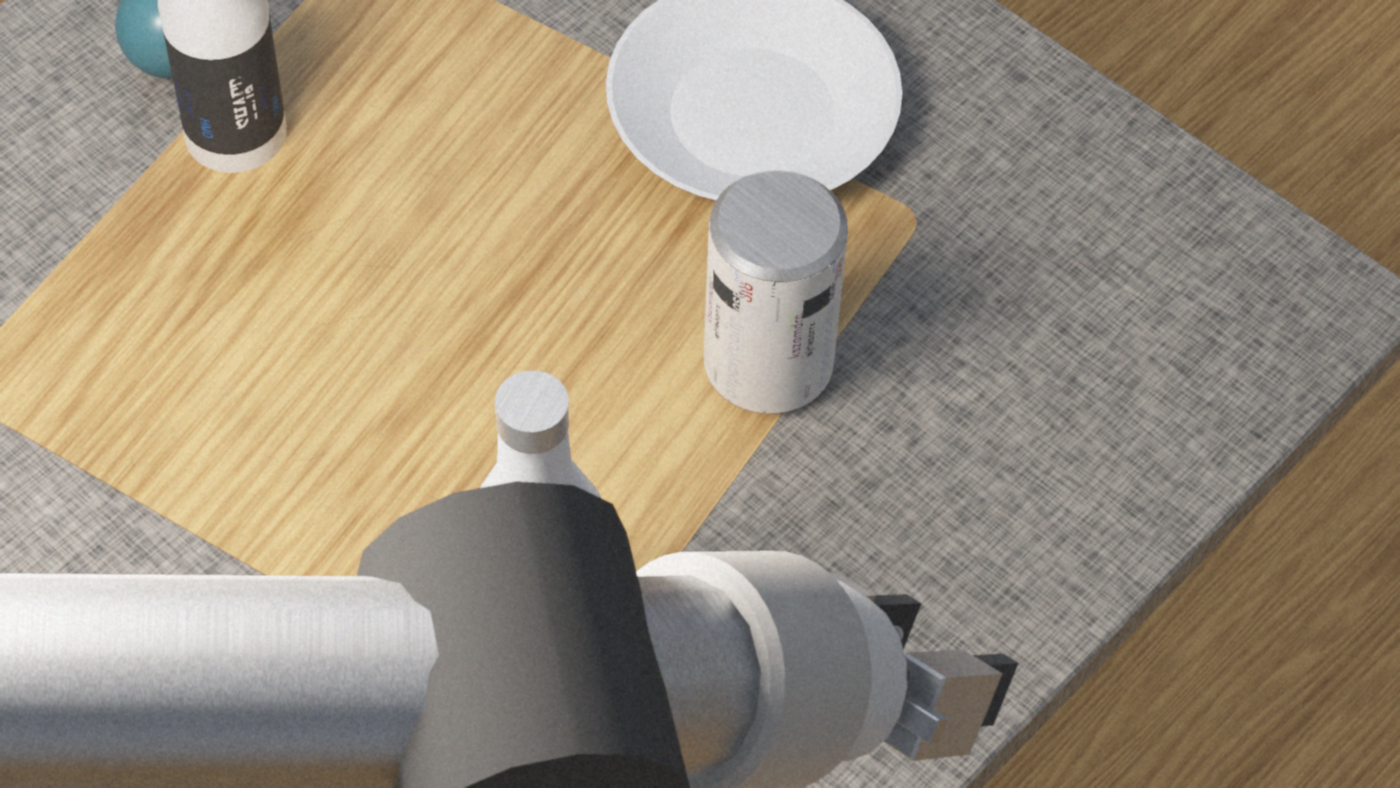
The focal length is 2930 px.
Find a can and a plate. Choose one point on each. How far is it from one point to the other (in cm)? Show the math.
Can: at (773, 290), depth ≈ 137.9 cm
Plate: at (753, 90), depth ≈ 158.3 cm
Offset across the image ≈ 11.6 cm
Depth offset = 158.3 - 137.9 = 20.4 cm
Distance = √(offset across the image² + depth offset²) = √(11.6² + 20.4²) = 23.5 cm
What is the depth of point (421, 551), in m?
0.805
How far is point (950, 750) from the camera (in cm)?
93.1
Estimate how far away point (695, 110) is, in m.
1.575
